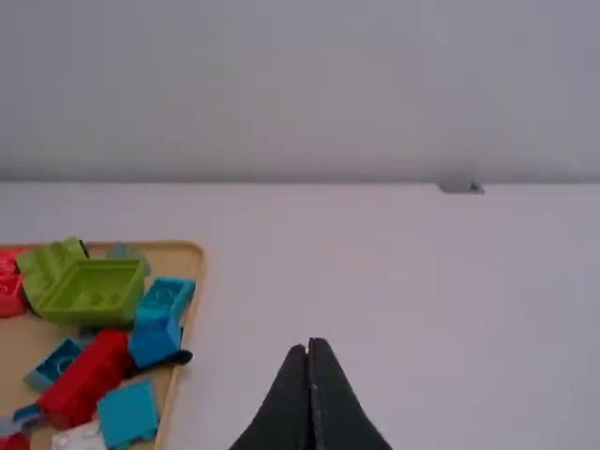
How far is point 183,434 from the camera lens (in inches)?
9.90

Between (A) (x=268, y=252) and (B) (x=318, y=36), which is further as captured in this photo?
(B) (x=318, y=36)

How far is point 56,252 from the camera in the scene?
370 millimetres

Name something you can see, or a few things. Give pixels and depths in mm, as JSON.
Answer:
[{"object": "long red block", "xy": [90, 380], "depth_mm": 252}, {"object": "teal block", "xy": [127, 414], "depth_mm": 238}, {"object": "blue block", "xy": [155, 322], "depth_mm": 298}]

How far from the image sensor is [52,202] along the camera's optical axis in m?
0.508

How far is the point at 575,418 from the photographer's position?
0.266 metres

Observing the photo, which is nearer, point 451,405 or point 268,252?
point 451,405

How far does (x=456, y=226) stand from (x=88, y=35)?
21.00 inches

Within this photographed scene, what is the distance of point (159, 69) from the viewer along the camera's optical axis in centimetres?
49.2

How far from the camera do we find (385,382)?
0.288m

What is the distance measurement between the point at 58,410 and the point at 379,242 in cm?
33.7

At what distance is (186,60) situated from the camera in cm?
48.7

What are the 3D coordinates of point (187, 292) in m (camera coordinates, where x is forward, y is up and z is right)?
(0.341, -0.060, -0.112)

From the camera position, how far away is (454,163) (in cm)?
58.5

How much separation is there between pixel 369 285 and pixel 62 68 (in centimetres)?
49.1

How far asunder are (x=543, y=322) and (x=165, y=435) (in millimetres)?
336

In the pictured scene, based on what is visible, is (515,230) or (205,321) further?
(515,230)

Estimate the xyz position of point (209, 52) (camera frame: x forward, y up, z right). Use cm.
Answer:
(48.3, 23.3, -13.1)
